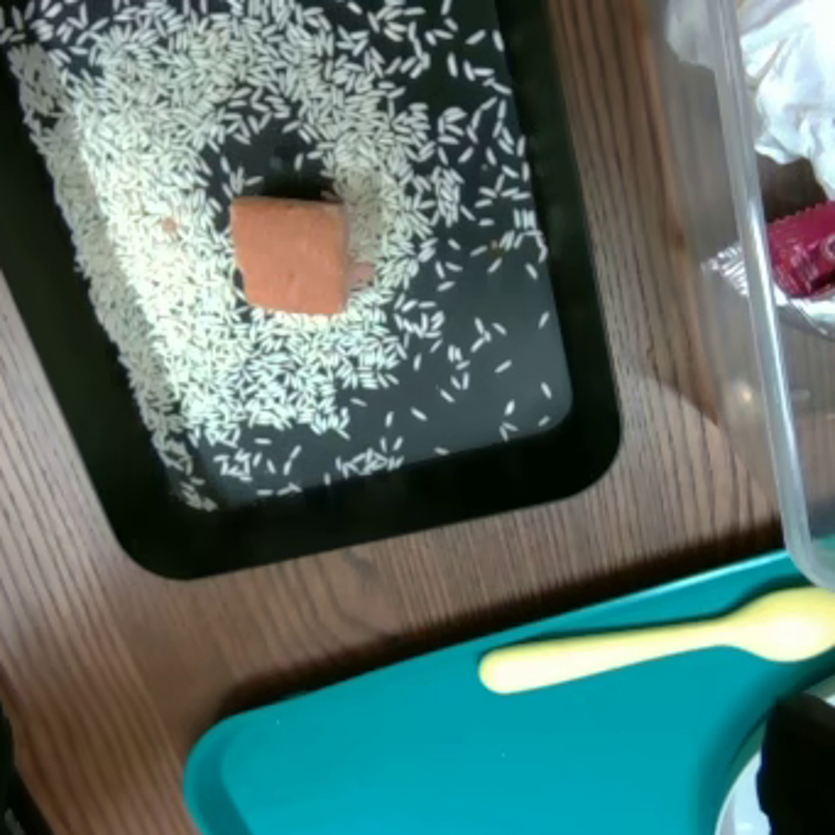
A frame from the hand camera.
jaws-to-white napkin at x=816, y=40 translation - 121mm right / 76mm up / 178mm forward.
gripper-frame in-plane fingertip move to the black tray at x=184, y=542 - 80mm left / 102mm down.
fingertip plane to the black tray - 195mm.
